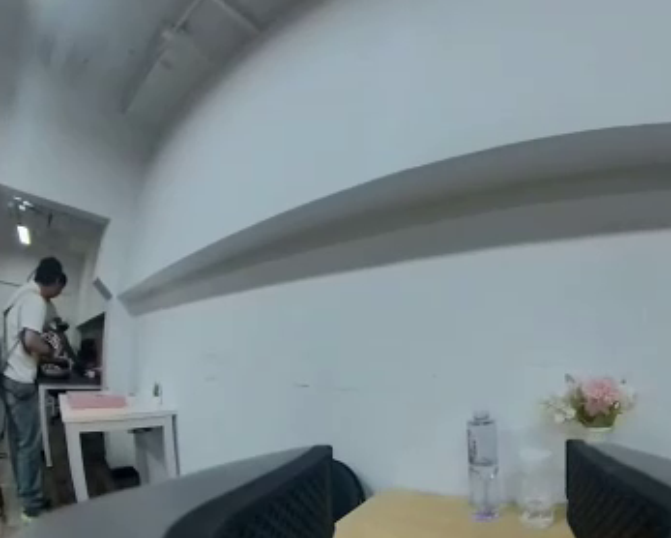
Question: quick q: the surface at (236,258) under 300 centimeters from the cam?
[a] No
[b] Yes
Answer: b

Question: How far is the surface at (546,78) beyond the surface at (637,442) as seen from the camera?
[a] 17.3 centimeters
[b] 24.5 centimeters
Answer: a

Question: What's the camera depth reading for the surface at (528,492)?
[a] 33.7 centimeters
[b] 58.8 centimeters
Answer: a

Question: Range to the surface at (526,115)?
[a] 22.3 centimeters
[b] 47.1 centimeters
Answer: b

